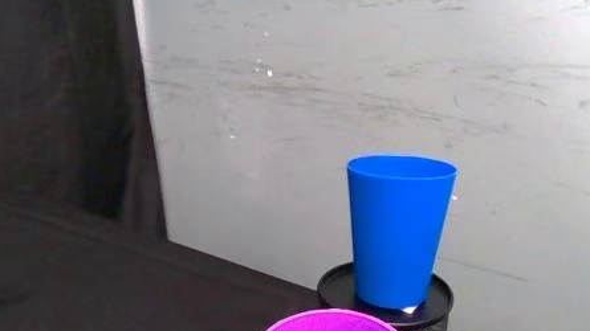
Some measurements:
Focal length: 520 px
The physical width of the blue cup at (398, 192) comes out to 5.0 cm.
